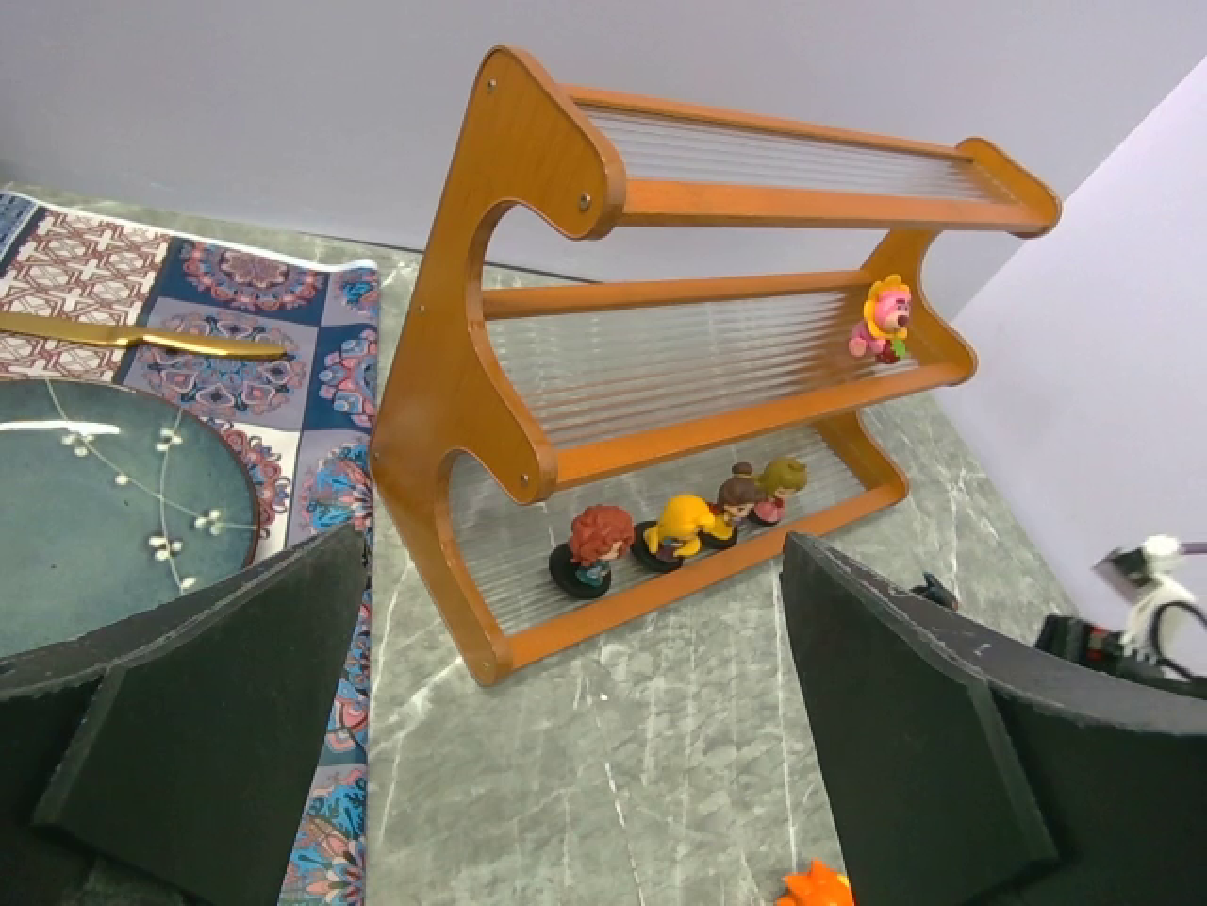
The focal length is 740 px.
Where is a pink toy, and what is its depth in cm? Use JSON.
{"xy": [877, 335], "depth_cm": 59.0}
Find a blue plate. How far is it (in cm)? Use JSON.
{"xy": [127, 499], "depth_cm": 43.3}
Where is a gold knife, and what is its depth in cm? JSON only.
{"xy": [57, 329], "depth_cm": 49.5}
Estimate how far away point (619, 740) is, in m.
0.47
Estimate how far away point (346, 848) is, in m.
0.37
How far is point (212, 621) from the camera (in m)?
0.09
